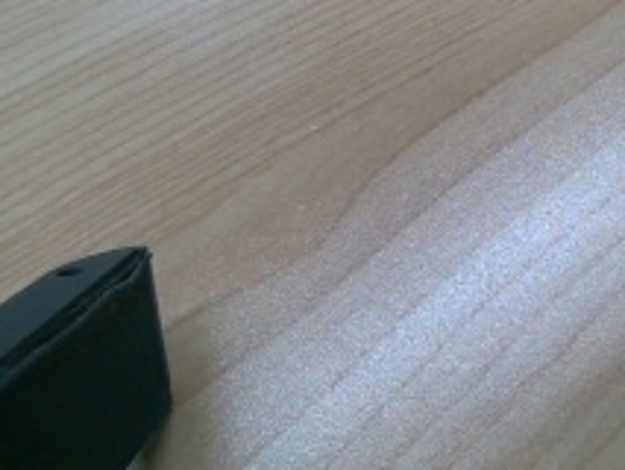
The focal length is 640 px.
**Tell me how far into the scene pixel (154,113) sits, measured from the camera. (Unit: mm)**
~125 mm

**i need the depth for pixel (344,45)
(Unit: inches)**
~5.0 in

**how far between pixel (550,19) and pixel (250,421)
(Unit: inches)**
~3.7 in

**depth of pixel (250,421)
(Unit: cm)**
~9.6 cm

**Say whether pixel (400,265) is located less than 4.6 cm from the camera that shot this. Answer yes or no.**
no

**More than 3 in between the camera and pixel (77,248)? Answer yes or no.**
yes

